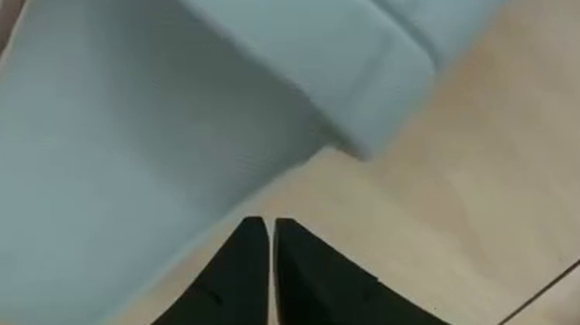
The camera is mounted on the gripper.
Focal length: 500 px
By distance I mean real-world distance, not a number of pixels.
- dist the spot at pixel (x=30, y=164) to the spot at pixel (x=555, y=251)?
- I'd say 189 mm.
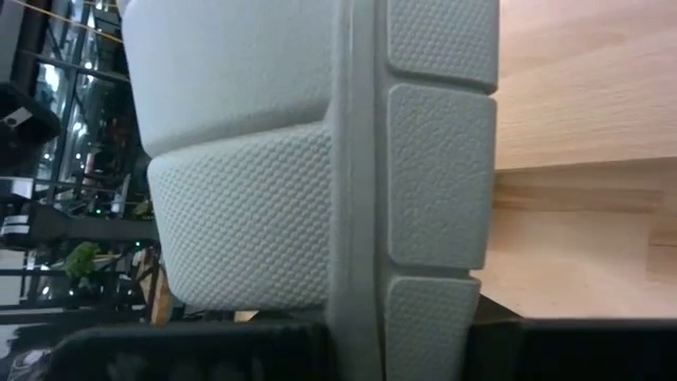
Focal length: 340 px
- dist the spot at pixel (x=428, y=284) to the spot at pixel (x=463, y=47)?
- I'd say 46 mm.
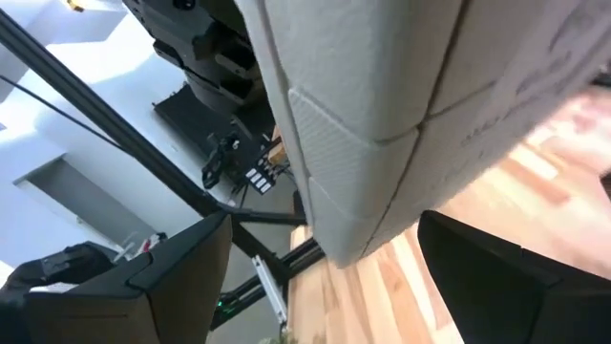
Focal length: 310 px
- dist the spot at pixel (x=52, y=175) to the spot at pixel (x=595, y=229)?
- I'd say 4810 mm.
